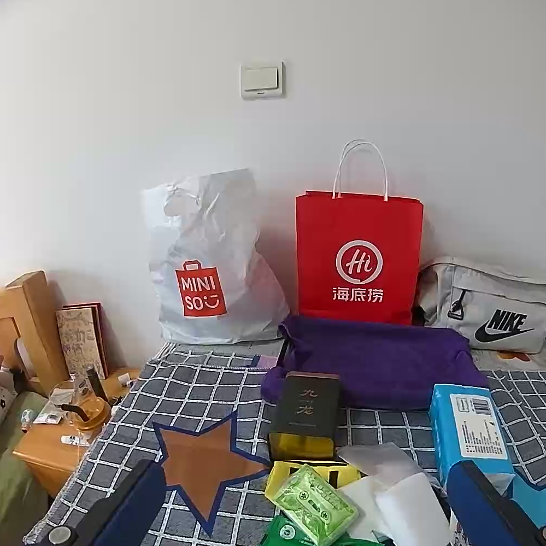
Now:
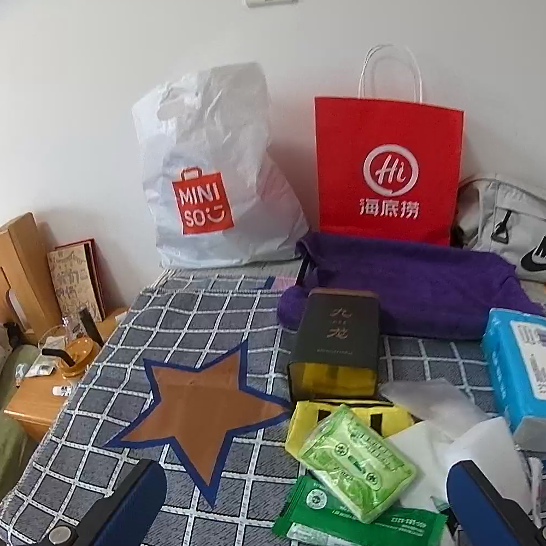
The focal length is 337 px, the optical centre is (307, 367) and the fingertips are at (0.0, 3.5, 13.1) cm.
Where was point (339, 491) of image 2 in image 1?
[303, 525]
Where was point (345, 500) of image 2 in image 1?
[307, 532]
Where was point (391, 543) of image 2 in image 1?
out of view
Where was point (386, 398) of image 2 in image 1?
[342, 459]
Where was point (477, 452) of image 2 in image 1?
[402, 498]
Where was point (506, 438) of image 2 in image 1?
[426, 488]
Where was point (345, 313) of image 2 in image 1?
[312, 394]
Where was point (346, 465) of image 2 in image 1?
[307, 506]
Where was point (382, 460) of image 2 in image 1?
[331, 502]
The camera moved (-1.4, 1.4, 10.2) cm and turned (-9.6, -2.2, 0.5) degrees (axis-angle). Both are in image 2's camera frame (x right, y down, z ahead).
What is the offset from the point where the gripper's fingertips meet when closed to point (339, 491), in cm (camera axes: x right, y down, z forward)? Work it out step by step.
Match in image 1: (303, 525)
Lens distortion: too large to triangulate
Estimated depth: about 22.5 cm
Right of the camera: about 2.3 cm
Down from the camera: about 8.7 cm
From the fingertips = (right, down, depth) - fingertips = (2.3, 8.7, 22.5) - (0.0, 3.5, 13.1) = (2.3, 5.2, 9.4) cm
Between the fingers? no
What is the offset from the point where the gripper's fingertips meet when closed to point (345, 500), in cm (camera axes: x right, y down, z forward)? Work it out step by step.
Match in image 1: (307, 532)
Lens distortion: too large to triangulate
Estimated depth: about 22.3 cm
Right of the camera: about 2.7 cm
Down from the camera: about 9.4 cm
From the fingertips = (right, down, depth) - fingertips = (2.7, 9.4, 22.3) - (0.0, 3.5, 13.1) = (2.7, 5.9, 9.2) cm
Between the fingers? no
